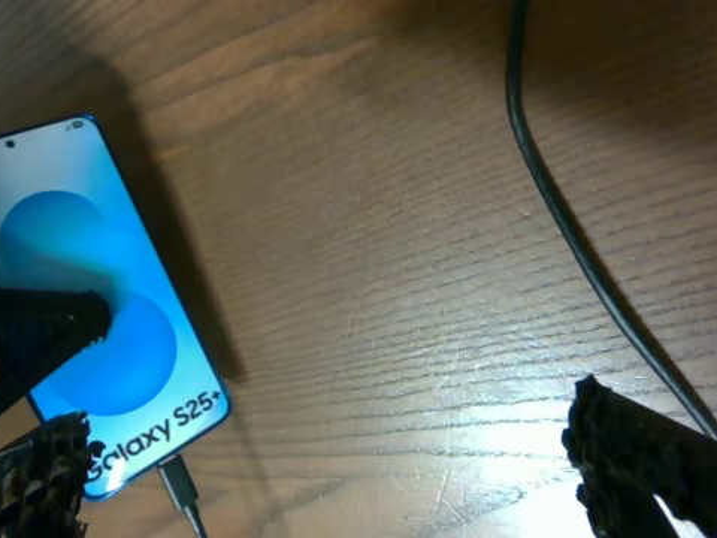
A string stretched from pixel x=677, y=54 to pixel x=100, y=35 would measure 241 mm.
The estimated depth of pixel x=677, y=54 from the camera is 160 mm.
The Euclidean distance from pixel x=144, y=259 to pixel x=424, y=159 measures 128 mm.
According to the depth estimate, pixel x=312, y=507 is 249 mm from the camera.
